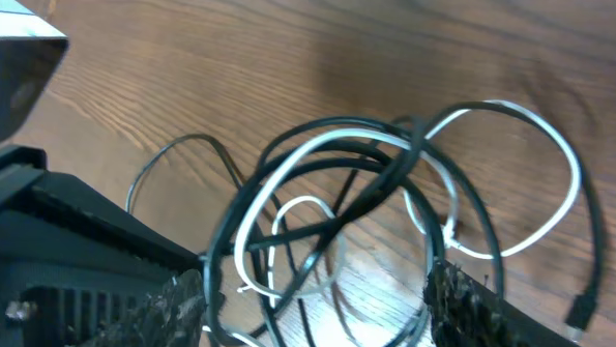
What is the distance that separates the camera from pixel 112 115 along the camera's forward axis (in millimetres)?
505

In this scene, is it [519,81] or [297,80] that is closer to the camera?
[519,81]

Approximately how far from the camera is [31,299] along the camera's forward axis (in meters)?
0.096

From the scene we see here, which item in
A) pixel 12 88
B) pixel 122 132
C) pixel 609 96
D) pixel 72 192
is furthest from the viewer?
pixel 122 132

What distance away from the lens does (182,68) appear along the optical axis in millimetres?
432

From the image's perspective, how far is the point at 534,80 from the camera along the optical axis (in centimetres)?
23.2

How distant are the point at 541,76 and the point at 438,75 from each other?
2.69 inches

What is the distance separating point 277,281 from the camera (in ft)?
1.029

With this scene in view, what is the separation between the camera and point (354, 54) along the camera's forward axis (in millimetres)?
306

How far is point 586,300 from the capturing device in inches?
7.90

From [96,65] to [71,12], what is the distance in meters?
0.180

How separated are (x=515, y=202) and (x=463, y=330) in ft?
0.616

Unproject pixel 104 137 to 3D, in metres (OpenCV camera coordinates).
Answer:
(-0.312, -0.055, 0.508)

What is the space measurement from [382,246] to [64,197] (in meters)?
0.215

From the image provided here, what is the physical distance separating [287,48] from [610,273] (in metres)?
0.313

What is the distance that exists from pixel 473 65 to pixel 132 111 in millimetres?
439

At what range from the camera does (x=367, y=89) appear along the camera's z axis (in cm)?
29.5

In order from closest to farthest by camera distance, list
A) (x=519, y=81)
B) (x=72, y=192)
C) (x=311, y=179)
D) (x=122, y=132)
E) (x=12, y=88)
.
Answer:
(x=12, y=88), (x=72, y=192), (x=519, y=81), (x=311, y=179), (x=122, y=132)

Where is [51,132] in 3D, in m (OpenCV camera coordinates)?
(-0.470, -0.076, 0.606)

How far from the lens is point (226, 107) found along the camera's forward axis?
14.99 inches

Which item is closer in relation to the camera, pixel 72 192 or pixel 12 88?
pixel 12 88

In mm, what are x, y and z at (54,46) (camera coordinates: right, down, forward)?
(-79, -40, 103)

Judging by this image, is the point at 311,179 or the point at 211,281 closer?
the point at 211,281
